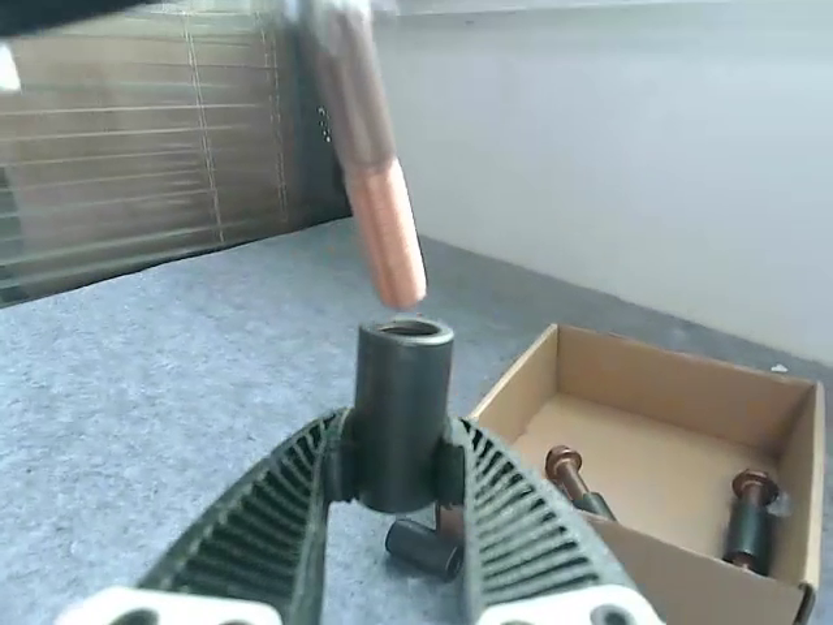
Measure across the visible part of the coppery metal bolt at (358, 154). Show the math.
Actual size ≈ 1.0 cm
Edge pixels: (339, 158), (394, 147)
Size in the image = √((394 − 339)² + (158 − 147)²) = 56 px
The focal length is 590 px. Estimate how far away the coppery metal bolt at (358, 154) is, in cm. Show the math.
Distance = focal length × actual size ÷ size in the image = 590 × 1.0 ÷ 56 = 10.5 cm
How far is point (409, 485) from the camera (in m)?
0.11
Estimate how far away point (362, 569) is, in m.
0.28
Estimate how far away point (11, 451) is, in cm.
35.8
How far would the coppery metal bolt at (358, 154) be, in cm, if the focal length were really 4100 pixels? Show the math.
Distance = focal length × actual size ÷ size in the image = 4100 × 1.0 ÷ 56 = 73.2 cm
